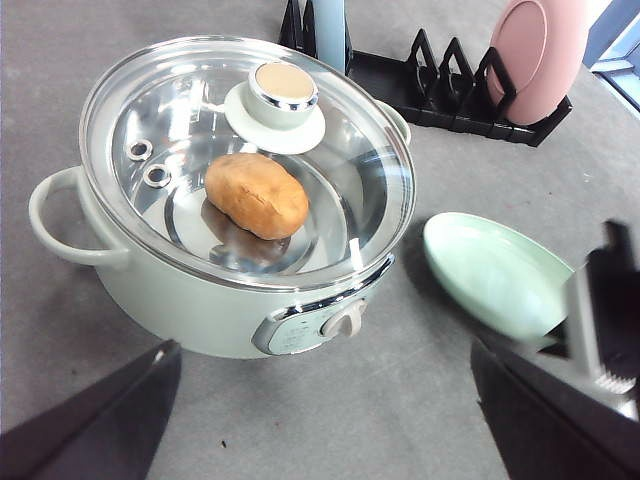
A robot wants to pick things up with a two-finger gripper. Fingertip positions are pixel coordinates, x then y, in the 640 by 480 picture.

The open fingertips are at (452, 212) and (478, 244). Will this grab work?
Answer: Yes

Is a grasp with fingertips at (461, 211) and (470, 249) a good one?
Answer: Yes

